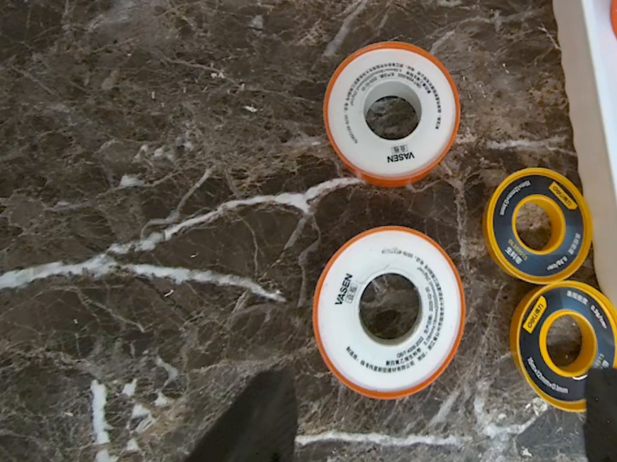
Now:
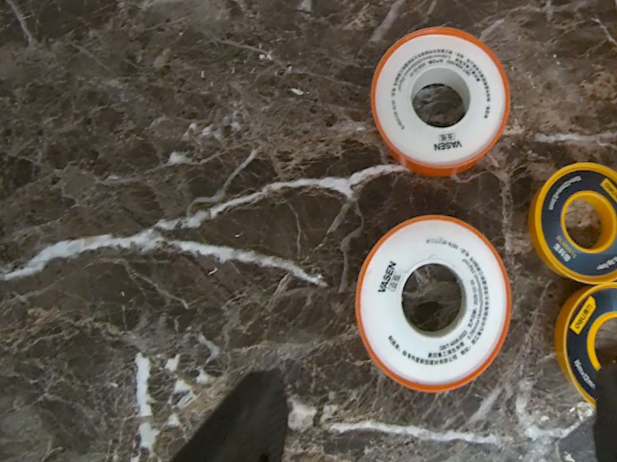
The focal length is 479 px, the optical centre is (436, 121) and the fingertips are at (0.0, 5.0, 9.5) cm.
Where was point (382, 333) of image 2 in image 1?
[340, 344]
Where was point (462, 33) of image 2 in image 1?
[412, 47]
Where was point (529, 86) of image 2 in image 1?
[480, 95]
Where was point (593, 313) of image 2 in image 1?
[545, 312]
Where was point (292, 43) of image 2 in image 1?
[245, 61]
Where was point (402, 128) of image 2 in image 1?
[355, 142]
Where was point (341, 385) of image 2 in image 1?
[302, 398]
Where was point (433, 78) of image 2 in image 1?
[386, 91]
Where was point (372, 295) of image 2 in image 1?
[329, 308]
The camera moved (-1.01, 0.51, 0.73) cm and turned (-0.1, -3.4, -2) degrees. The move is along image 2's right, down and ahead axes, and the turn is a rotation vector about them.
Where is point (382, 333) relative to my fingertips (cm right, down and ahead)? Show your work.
Same point in image 1: (340, 344)
Lens distortion: small
Corrected for the turn = (340, 344) rotated by (0.1, 3.4, 2) degrees = (362, 338)
Parallax in x = 362 − 382 = -20 px
Pixels from centre = 362 − 436 = -74 px
Depth = (focal length × move right − pixels from centre × move ahead) / parallax = (479 × (-1.01) − (-74) × 0.73) / (-20) = (-483.79 − (-54.02)) / (-20) = -429.77 / (-20) = 21.5 cm
Right of the camera ≈ -2.4 cm
Down from the camera ≈ 8.9 cm
From the fingertips = (right, down, depth) − fingertips = (-2.4, 8.9, 21.5) − (0.0, 5.0, 9.5) = (-2.4, 3.9, 12.0) cm
Would the fingertips close on that exact spot? no
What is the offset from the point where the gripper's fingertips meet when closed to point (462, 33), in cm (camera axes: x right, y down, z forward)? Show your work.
Same point in image 1: (412, 47)
Lens distortion: small
Corrected for the turn = (412, 47) rotated by (0.1, 3.4, 2) degrees = (443, 46)
Parallax in x = 443 − 462 = -19 px
Pixels from centre = 443 − 436 = 7 px
Depth = (focal length × move right − pixels from centre × move ahead) / parallax = (479 × (-1.01) − 7 × 0.73) / (-19) = (-483.79 − 5.11) / (-19) = -488.9 / (-19) = 25.7 cm
Right of the camera ≈ 1.4 cm
Down from the camera ≈ -4.4 cm
From the fingertips = (right, down, depth) − fingertips = (1.4, -4.4, 25.7) − (0.0, 5.0, 9.5) = (1.4, -9.4, 16.2) cm
Would the fingertips close on that exact spot? no
